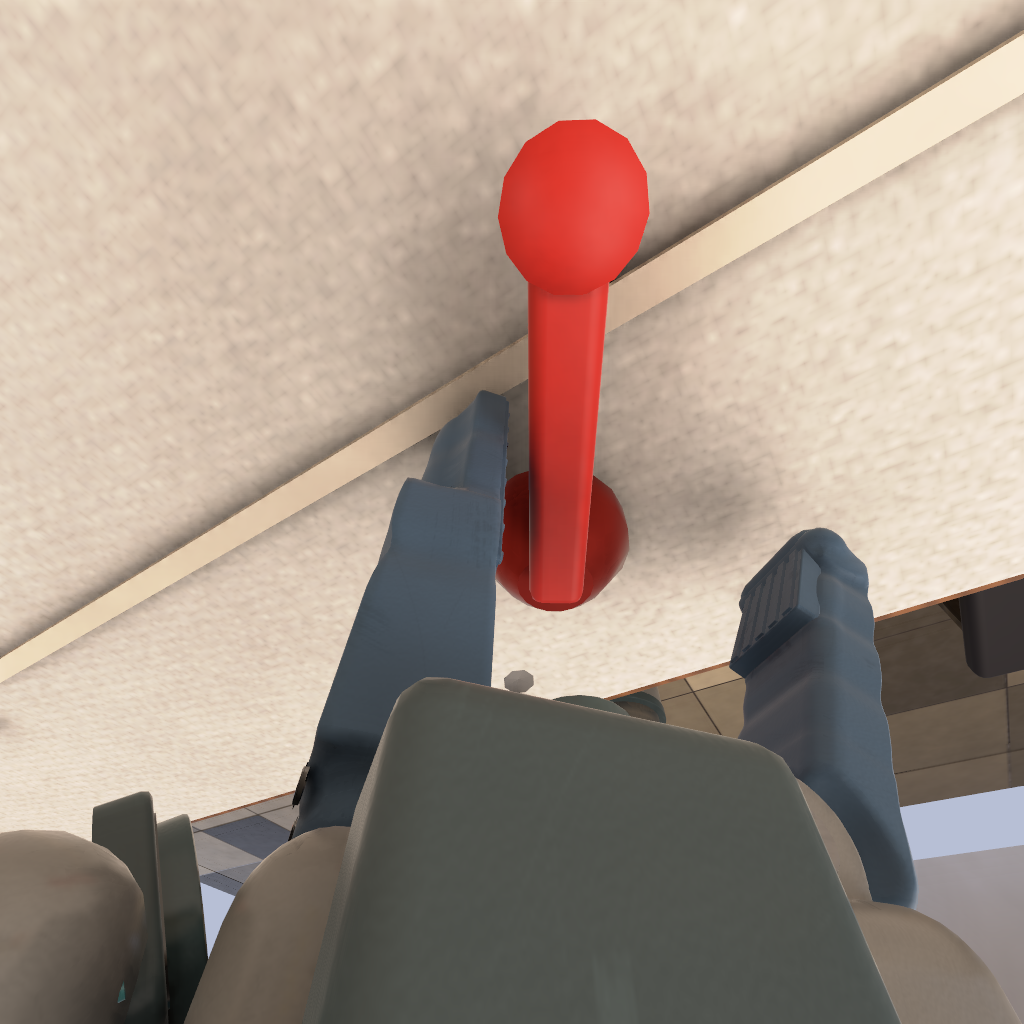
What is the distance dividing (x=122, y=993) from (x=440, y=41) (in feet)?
0.497

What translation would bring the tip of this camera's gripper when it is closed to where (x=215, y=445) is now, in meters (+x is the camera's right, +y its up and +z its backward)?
(-0.095, 0.001, -0.011)

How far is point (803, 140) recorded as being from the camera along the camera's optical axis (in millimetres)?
107

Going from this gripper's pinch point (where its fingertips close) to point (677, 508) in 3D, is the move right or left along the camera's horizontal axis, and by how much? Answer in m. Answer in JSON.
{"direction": "right", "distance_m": 0.063}

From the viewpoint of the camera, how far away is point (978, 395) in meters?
0.139

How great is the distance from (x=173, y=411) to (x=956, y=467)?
25.3cm

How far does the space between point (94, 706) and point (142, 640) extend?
0.079 meters

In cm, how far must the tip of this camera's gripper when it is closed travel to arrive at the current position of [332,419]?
5.3

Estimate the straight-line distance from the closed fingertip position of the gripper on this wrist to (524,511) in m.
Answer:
0.023

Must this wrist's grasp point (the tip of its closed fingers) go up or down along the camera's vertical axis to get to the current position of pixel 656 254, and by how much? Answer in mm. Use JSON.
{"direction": "up", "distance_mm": 44}

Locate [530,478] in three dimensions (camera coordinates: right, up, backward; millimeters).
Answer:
(5, 8, -118)

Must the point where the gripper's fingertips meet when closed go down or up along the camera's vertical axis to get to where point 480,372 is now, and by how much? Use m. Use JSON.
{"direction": "up", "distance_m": 0.018}

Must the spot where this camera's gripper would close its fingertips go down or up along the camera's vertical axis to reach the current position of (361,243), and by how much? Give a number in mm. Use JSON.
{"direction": "up", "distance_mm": 48}

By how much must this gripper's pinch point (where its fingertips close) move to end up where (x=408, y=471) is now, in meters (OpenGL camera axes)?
(-0.030, -0.008, -0.014)

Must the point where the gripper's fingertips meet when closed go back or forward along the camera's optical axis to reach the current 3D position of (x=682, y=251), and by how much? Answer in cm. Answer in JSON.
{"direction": "back", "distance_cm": 3.4}

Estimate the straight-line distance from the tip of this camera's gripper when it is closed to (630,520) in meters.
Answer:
0.058

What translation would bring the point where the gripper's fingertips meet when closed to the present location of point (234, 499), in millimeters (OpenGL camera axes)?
(-96, -17, -24)

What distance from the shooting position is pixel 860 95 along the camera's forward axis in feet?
0.336

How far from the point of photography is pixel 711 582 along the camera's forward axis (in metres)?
0.186

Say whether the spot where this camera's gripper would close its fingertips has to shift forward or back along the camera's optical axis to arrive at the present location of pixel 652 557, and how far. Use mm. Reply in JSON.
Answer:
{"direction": "forward", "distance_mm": 31}
